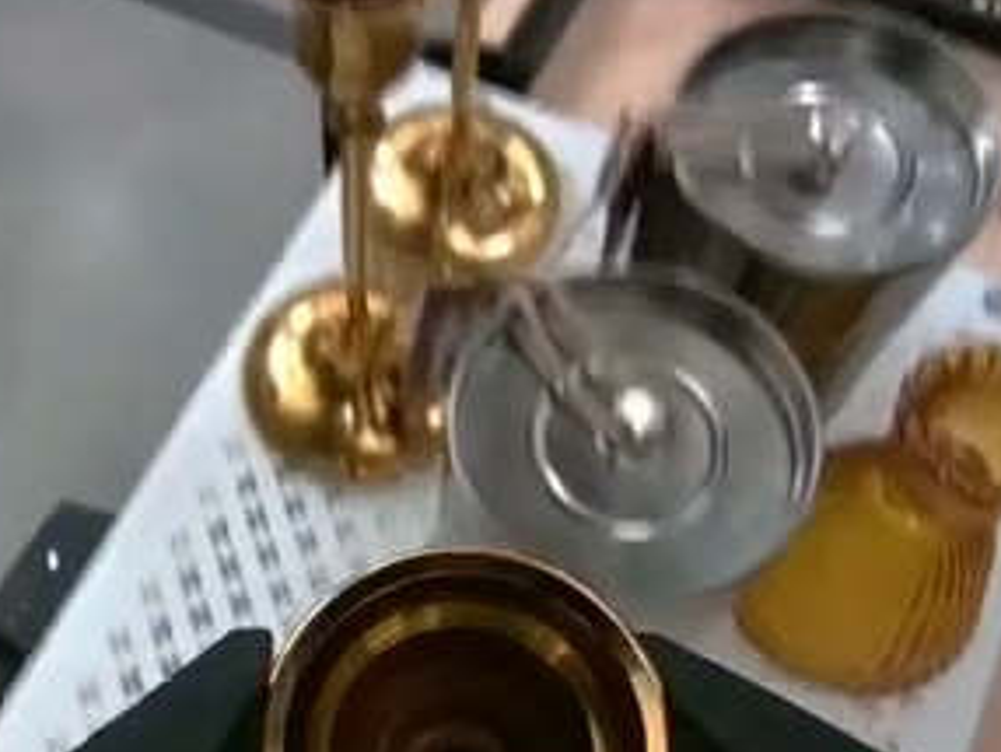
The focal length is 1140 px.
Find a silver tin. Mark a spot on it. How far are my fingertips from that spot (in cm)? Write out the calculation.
Where the fingertips would meet: at (452, 706), depth: about 11.0 cm
Silver tin: at (663, 515), depth: about 22.7 cm
Ahead = object depth - fingertip depth = 22.7 - 11.0 = 11.7 cm
Right of the fingertips: about 5.3 cm
Down from the fingertips: about -1.8 cm
Distance = sqrt(ahead^2 + right^2 + down^2) = sqrt(11.7^2 + 5.3^2 + (-1.8)^2) = 13.0 cm
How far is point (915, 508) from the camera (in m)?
0.247
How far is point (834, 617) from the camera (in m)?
0.282
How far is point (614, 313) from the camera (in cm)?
24.4
